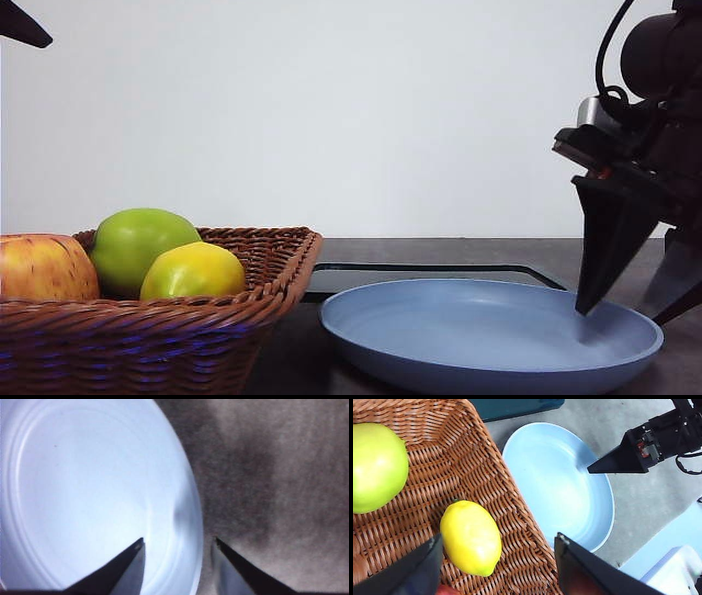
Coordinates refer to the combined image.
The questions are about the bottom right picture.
Could you tell me how far to the left or right the green apple at (361, 467) is from the fingers? Reply in plain English.
The lateral move that lines the hand up with the green apple at (361, 467) is 0.112 m to the left.
Could you tell me how far to the left or right the lemon at (471, 537) is from the fingers? Reply in plain English.
The lateral move that lines the hand up with the lemon at (471, 537) is 0.026 m to the left.
Could you tell me how far to the left or right the basket at (501, 489) is from the fingers? Reply in plain English.
The lateral move that lines the hand up with the basket at (501, 489) is 0.002 m to the right.
How far into the scene is the green apple at (361, 467), counting from the camera? Reply in plain English.
The green apple at (361, 467) appears at a camera distance of 0.241 m.
